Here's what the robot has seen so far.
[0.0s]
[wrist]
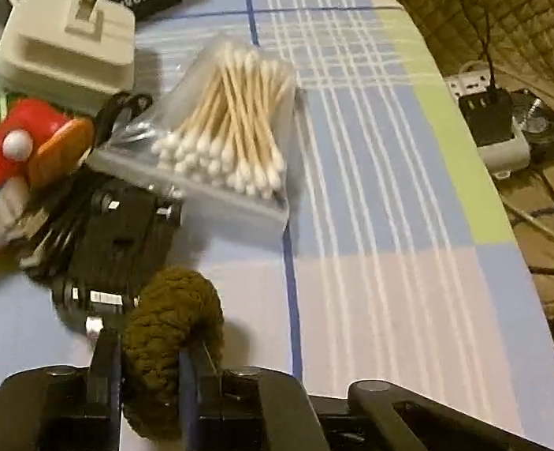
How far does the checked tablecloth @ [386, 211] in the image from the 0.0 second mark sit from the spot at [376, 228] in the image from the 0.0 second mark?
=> About 1.0 cm.
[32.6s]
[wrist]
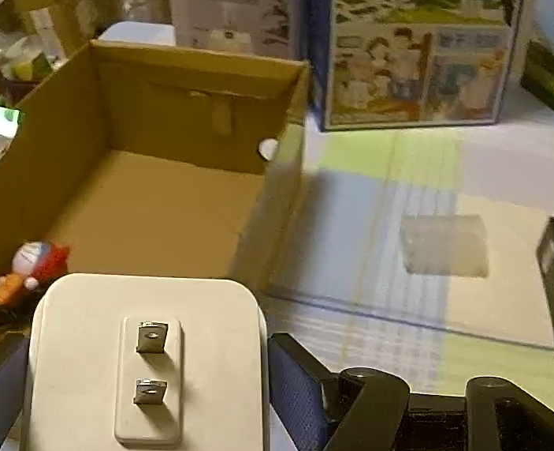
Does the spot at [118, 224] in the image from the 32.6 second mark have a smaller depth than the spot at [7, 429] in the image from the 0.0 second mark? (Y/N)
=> N.
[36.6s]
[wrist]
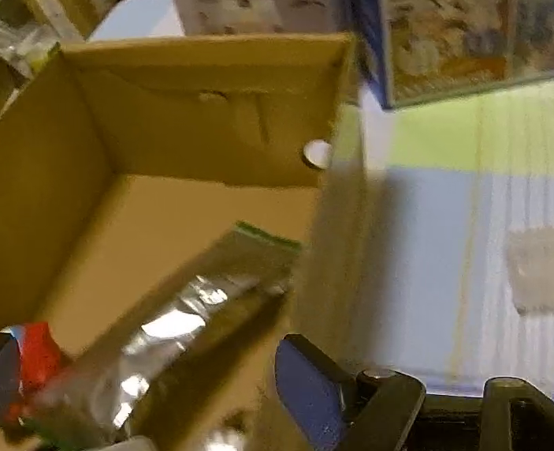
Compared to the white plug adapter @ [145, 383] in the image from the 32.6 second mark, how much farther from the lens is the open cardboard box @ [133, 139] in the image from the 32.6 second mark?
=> About 47.4 cm.
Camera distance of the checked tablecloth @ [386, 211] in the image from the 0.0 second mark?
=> About 23.1 cm.
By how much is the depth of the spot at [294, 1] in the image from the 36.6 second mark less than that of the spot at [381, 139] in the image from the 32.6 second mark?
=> 20.5 cm.
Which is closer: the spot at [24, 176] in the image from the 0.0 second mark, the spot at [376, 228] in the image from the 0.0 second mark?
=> The spot at [24, 176] in the image from the 0.0 second mark.
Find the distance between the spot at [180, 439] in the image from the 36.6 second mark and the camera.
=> About 31.9 cm.
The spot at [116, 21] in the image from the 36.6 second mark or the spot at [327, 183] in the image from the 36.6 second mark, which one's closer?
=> The spot at [327, 183] in the image from the 36.6 second mark.
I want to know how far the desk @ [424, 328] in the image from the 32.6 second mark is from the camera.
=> About 45.5 cm.
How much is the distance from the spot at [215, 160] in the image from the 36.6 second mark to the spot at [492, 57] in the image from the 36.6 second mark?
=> About 24.6 cm.
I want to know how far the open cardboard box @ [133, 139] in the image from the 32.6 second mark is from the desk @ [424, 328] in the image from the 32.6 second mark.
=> About 34.2 cm.
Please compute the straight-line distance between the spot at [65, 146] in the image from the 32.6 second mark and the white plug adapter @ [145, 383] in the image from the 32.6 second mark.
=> About 44.9 cm.
